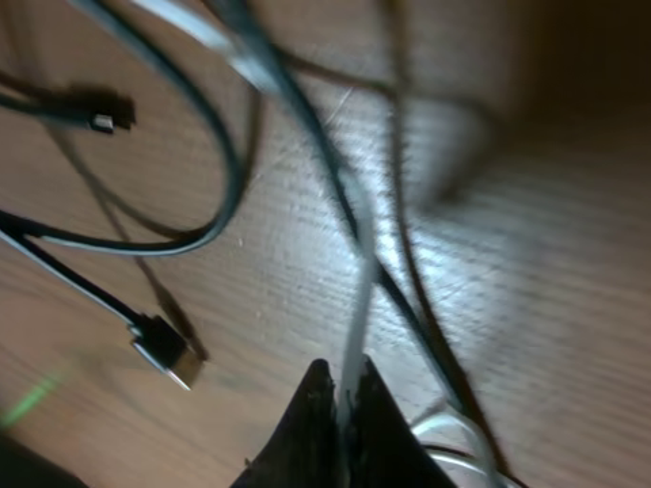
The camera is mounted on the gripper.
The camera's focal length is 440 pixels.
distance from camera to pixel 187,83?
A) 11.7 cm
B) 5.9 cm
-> A)
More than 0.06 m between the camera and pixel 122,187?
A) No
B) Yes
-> B)
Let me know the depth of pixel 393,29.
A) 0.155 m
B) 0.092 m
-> B)
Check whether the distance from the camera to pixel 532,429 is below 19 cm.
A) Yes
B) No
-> A)
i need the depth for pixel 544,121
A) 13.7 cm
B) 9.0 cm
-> B)
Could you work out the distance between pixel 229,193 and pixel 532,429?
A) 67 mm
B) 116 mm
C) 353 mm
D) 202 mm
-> B)
